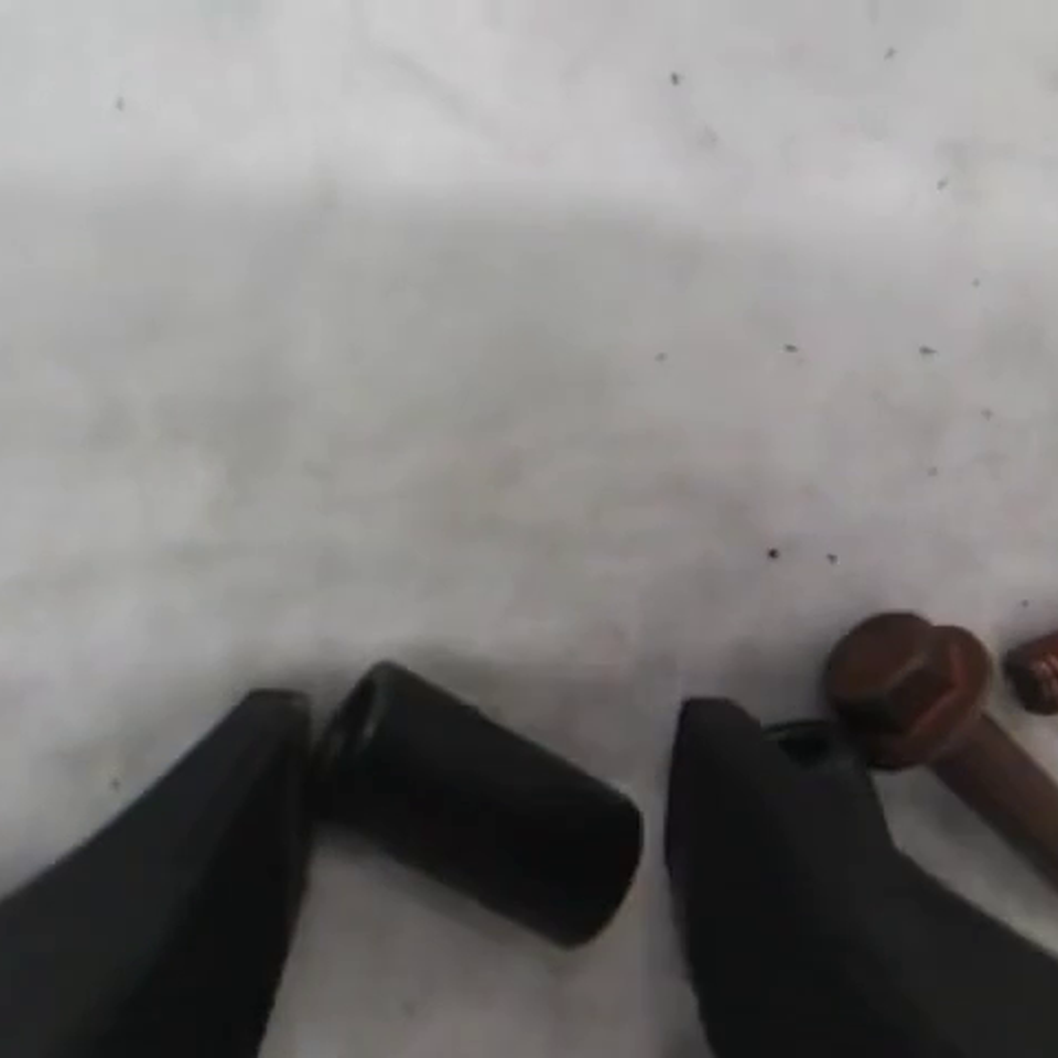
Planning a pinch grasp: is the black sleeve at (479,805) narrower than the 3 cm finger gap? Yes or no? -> Yes
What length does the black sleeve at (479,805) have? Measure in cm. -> 3.6
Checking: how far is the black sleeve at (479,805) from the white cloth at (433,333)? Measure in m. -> 0.051
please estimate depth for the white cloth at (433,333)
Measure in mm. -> 122
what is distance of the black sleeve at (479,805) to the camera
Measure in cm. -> 11.0
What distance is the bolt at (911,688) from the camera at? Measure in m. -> 0.122
